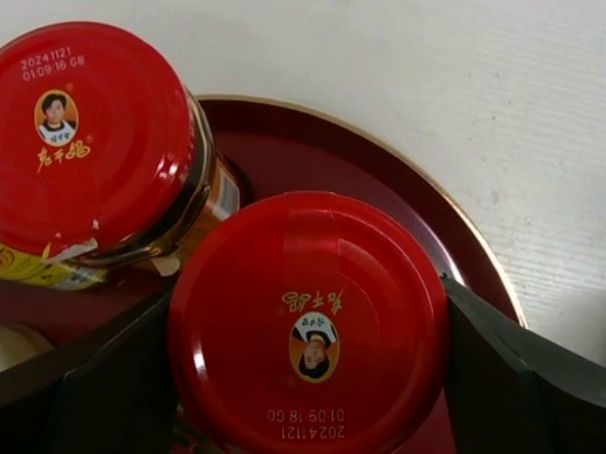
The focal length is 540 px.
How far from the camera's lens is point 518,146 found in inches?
10.87

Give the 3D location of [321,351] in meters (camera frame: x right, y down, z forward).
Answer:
(0.004, 0.027, 0.116)

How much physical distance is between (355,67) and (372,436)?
221 millimetres

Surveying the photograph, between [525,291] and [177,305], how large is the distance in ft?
0.654

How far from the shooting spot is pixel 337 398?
0.114m

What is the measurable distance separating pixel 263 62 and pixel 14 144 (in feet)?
0.568

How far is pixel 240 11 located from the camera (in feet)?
0.985

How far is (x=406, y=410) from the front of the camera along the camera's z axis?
4.45 inches

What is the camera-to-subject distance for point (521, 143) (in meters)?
0.276

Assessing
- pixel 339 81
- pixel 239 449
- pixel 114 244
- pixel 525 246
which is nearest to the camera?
pixel 239 449

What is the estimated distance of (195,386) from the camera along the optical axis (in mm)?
116

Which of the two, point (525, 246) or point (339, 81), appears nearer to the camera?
point (525, 246)

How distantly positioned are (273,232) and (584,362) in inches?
2.66

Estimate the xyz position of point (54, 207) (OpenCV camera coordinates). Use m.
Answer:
(-0.064, -0.005, 0.141)

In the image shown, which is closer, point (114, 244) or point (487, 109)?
point (114, 244)

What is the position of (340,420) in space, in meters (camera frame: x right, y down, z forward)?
(0.008, 0.040, 0.113)

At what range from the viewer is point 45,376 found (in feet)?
0.282

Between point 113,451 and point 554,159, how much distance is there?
0.831 ft

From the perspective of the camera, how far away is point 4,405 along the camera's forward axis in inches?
2.83

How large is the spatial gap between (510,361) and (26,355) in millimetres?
227

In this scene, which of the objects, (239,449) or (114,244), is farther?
(114,244)

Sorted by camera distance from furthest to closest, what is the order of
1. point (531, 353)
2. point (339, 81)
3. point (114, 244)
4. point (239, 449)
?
point (339, 81) → point (114, 244) → point (239, 449) → point (531, 353)

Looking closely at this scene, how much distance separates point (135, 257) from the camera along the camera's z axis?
0.533ft
